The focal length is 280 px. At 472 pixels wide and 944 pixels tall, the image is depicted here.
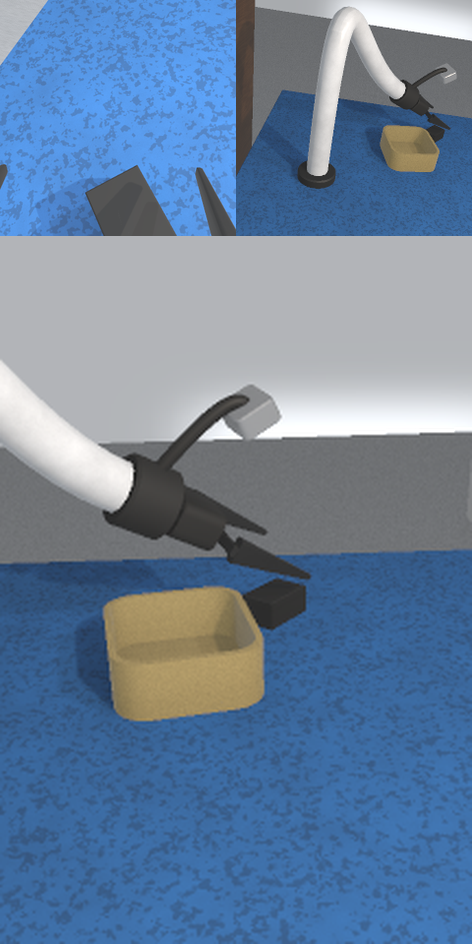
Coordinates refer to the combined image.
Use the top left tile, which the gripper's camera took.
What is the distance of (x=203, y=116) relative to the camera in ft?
0.743

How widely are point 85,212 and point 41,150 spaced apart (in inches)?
2.52

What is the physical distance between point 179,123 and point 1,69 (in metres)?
0.182

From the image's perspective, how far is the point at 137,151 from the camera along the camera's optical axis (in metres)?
0.221

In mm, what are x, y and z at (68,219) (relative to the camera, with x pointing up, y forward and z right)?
(-73, 205, -36)

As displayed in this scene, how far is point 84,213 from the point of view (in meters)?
0.205

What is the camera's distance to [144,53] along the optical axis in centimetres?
26.6

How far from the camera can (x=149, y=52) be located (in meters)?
0.265

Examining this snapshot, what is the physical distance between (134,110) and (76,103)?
5.2 centimetres

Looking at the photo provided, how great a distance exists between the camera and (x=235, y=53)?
9.86 inches

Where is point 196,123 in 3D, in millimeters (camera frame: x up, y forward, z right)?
(-5, 224, 63)

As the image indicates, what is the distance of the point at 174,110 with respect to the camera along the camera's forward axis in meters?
0.233

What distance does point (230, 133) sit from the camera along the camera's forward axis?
8.53 inches
